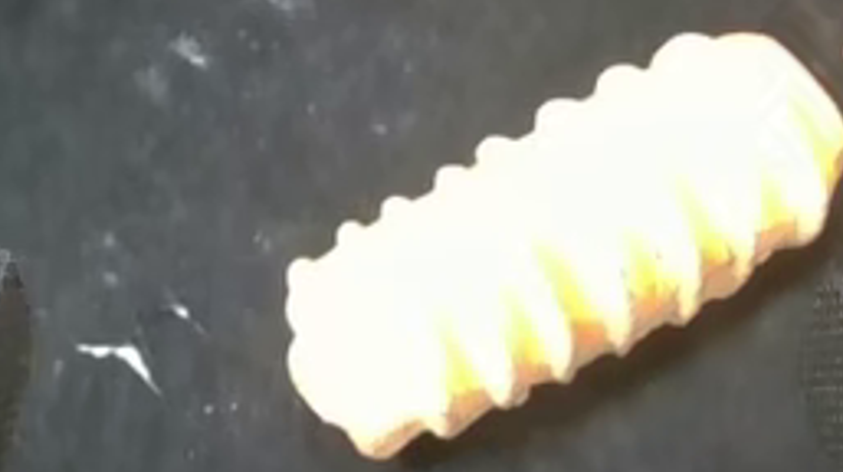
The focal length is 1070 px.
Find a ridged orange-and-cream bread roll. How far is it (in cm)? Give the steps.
Location: (608, 224)
Edge pixels: (304, 399), (822, 90)
Size in pixels = sqrt((822 - 304)^2 + (399 - 90)^2) = 603 px
Actual size: about 14.6 cm
Depth = focal length * actual size / size in pixels = 1070 * 14.6 / 603 = 25.9 cm
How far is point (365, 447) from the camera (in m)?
0.251
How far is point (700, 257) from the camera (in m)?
0.249
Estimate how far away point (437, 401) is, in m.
0.245
